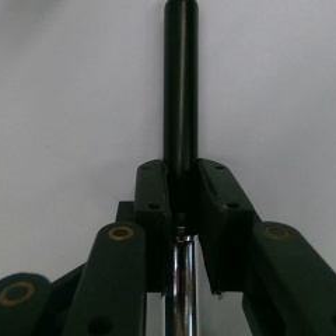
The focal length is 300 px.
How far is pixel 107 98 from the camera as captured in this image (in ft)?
0.359

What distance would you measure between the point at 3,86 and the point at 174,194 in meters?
0.076

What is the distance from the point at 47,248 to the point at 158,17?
0.308 feet

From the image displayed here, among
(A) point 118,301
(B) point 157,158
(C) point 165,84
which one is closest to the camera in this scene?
(A) point 118,301

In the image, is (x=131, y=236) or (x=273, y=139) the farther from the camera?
(x=273, y=139)

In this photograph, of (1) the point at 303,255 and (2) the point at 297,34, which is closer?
(1) the point at 303,255

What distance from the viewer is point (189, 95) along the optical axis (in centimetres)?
8.9

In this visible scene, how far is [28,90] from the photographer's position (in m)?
0.109

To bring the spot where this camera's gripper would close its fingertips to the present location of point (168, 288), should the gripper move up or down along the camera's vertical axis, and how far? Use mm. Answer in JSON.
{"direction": "down", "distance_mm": 28}

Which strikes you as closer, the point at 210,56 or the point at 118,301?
the point at 118,301

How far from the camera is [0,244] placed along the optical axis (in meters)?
0.109

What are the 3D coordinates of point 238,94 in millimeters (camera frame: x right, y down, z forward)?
(25, -26, 110)

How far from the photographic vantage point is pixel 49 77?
0.109m

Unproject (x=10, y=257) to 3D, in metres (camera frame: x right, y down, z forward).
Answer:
(-0.059, 0.033, 0.109)

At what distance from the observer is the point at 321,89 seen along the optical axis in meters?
0.111

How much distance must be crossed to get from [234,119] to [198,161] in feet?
0.089

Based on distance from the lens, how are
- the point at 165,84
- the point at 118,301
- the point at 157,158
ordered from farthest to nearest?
the point at 157,158, the point at 165,84, the point at 118,301

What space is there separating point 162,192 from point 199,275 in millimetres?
32

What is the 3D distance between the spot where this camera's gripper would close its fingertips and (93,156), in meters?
0.032

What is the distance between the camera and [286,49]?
0.363ft

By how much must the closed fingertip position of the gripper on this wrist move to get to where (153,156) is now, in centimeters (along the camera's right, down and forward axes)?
(-0.8, -1.2, -0.4)

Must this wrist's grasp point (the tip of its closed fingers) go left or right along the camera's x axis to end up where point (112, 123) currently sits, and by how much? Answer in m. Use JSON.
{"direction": "left", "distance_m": 0.023}

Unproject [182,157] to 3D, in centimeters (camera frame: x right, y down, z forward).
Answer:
(0.4, -0.3, 9.0)

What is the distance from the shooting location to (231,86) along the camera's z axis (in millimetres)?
110

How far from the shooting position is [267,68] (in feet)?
0.363

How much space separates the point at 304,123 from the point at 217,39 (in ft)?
0.142

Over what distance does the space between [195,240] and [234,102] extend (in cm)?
5.1
